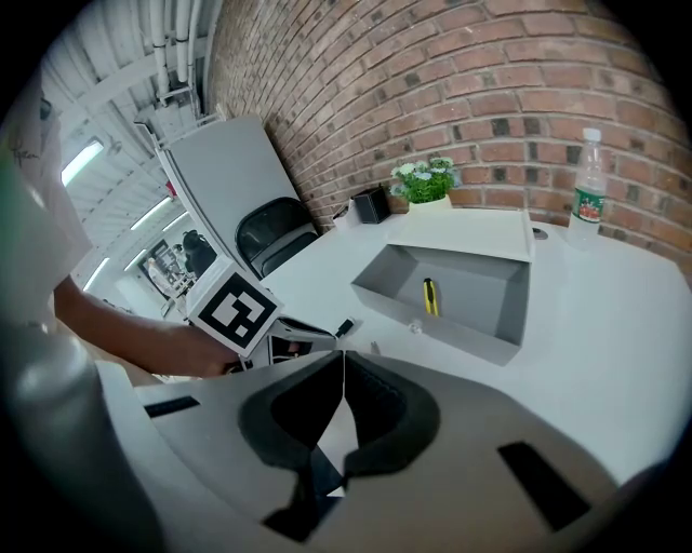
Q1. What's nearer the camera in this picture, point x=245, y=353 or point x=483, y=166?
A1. Between point x=245, y=353 and point x=483, y=166, the one closer to the camera is point x=245, y=353.

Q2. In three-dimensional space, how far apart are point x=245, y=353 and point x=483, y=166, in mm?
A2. In the real scene, point x=245, y=353 and point x=483, y=166 are separated by 589 mm, point to point.

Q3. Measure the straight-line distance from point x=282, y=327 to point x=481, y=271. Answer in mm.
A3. Straight-line distance, point x=282, y=327 to point x=481, y=271: 302 mm.

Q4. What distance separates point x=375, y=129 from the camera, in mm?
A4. The image puts point x=375, y=129 at a depth of 427 mm.

